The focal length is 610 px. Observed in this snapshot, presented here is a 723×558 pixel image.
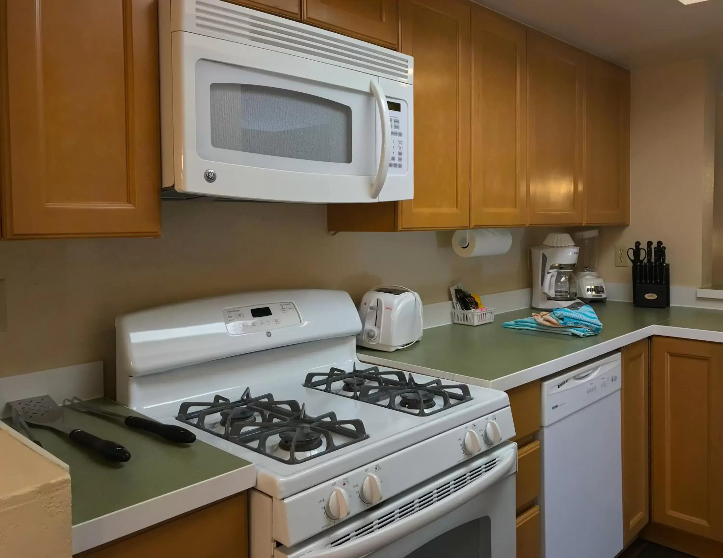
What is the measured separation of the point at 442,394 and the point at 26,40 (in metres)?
1.11

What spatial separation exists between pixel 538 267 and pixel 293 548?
78.6 inches

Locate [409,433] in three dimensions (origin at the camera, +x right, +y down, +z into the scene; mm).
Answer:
(97, 309, 1221)

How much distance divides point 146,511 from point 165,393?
54 centimetres

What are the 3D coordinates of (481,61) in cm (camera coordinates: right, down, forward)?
(40, -72, 202)

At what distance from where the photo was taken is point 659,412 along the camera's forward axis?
2.32 meters

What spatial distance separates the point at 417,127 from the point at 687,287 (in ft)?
5.78

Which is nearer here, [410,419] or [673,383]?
[410,419]

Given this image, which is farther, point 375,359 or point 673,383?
point 673,383

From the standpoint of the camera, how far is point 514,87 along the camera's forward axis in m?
2.17

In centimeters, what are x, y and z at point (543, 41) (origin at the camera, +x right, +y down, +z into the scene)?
(69, -90, 231)

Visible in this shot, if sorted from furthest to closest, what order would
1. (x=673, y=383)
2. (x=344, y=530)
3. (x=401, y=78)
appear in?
(x=673, y=383), (x=401, y=78), (x=344, y=530)

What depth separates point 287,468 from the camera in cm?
105

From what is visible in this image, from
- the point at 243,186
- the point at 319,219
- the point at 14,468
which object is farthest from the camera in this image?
the point at 319,219

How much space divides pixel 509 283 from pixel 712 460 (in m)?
1.04

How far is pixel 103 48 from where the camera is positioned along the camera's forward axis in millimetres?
1154

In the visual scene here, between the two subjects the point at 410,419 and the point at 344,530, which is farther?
the point at 410,419

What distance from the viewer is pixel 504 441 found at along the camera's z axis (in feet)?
4.89

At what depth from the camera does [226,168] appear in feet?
4.12

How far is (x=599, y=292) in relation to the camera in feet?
9.44

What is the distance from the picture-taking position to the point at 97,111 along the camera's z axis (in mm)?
1149

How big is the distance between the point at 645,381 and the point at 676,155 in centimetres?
118

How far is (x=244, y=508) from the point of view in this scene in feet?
3.46
